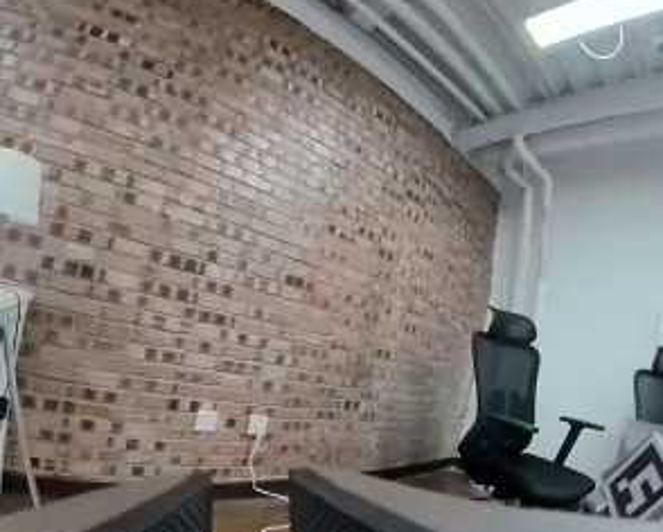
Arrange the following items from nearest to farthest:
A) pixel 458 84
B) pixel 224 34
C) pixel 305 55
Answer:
pixel 224 34 → pixel 305 55 → pixel 458 84

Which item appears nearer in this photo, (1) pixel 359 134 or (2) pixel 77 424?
(2) pixel 77 424

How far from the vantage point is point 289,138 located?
1507 millimetres

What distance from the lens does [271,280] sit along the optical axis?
56.04 inches

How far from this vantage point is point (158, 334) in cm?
109.0

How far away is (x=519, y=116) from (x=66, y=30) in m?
2.50

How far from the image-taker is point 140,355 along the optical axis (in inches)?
40.91

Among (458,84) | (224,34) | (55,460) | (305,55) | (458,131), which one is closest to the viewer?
(55,460)

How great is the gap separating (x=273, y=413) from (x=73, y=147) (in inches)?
52.91

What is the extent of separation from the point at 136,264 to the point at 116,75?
720 mm

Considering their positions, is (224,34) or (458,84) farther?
(458,84)

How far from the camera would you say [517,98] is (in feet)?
6.89

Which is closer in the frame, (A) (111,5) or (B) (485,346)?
(A) (111,5)

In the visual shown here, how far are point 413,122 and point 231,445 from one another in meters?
2.10

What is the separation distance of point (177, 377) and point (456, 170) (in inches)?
89.87

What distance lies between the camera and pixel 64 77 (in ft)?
2.88

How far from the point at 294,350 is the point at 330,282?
36.8 centimetres

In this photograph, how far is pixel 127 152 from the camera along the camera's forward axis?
1035mm

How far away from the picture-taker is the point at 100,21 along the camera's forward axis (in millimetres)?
954

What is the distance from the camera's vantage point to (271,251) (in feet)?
4.68

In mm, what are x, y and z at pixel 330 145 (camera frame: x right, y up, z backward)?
(8, 591, -1670)

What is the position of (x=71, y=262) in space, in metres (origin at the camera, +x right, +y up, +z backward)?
(-0.837, 0.030, -0.896)

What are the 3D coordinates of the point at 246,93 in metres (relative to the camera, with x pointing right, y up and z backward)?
(-0.330, 0.751, -1.369)
